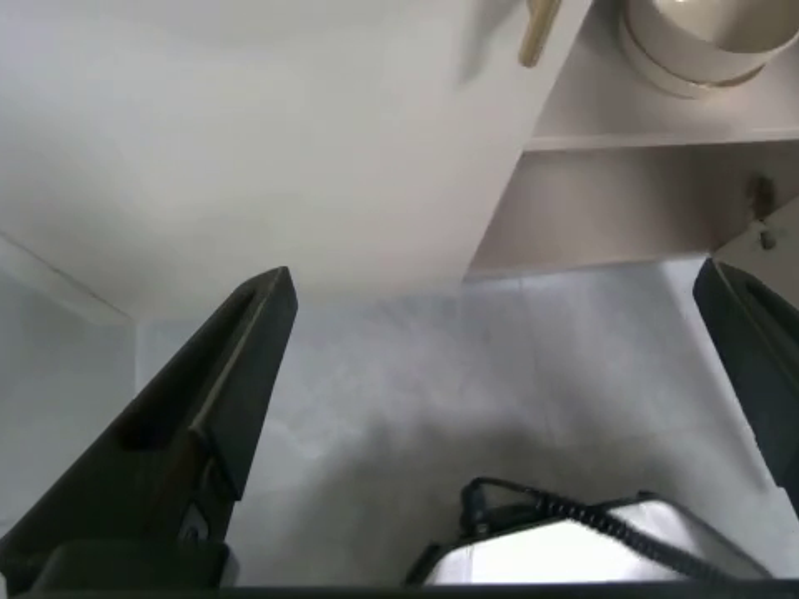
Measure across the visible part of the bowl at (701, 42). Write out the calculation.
Real size ~ 12.1 cm
Opposite edges: (636, 42), (794, 42)
Size in the image = 794 - 636 = 158 px
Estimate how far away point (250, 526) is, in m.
0.696
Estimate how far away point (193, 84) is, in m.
0.281
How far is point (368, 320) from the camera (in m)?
0.796
